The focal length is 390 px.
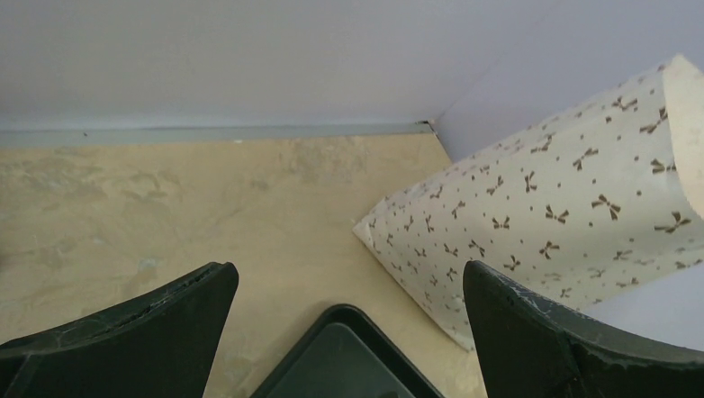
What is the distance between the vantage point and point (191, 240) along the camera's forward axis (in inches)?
16.24

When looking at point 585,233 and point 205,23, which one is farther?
point 205,23

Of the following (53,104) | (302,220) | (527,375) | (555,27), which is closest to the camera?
(527,375)

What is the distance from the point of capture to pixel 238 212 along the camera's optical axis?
0.46 m

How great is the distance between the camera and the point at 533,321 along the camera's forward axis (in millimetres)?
87

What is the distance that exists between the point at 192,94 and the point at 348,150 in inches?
9.66

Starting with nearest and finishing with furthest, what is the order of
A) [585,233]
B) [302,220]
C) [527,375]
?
[527,375] → [585,233] → [302,220]

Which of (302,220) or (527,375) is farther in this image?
(302,220)

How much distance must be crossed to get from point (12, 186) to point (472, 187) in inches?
16.25

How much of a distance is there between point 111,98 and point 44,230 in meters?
0.14

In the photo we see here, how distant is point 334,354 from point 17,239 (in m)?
0.31

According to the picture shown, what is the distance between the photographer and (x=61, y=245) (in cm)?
35.1

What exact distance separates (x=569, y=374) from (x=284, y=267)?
1.317ft

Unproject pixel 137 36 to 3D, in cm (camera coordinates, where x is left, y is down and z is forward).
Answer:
(19.2, -14.5, 35.2)

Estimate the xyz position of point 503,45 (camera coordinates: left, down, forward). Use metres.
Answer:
(-0.257, -0.260, 0.649)

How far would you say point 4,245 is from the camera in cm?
33.1

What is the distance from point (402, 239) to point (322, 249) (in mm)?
113

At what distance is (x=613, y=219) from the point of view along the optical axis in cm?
22.8

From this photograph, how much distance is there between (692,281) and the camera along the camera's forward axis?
51.3 centimetres

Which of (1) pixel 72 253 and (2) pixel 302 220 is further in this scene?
(2) pixel 302 220

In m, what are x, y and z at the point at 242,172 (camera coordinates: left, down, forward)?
(0.136, -0.033, 0.488)

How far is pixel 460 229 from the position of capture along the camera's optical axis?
34.5 cm

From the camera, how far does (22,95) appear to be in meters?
0.36
